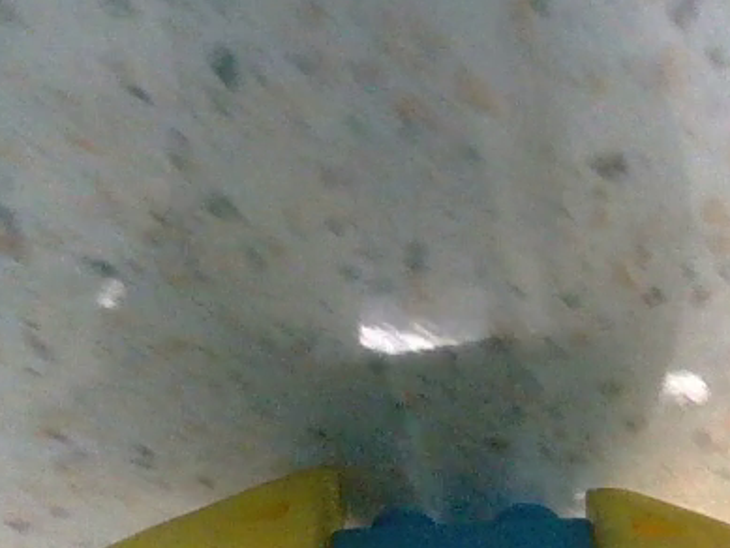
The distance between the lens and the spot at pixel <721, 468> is nine centimetres.
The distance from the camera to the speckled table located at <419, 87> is six centimetres.
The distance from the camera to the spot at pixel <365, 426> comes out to nine centimetres.
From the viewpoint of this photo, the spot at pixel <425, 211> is seven centimetres away.
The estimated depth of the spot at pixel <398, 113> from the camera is seven centimetres.
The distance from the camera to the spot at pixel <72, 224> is seven centimetres.
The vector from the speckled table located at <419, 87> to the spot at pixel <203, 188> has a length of two centimetres.
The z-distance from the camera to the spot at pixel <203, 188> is seven centimetres.
